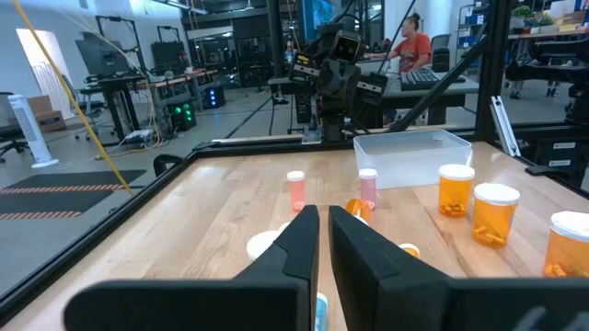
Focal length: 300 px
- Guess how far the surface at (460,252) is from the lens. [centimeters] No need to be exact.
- 35 cm
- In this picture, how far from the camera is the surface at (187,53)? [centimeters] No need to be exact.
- 478 cm
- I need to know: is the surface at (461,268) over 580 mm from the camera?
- Nope
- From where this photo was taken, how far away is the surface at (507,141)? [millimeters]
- 626 mm
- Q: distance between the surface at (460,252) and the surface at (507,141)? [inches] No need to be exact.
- 16 in
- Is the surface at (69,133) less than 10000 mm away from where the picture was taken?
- Yep
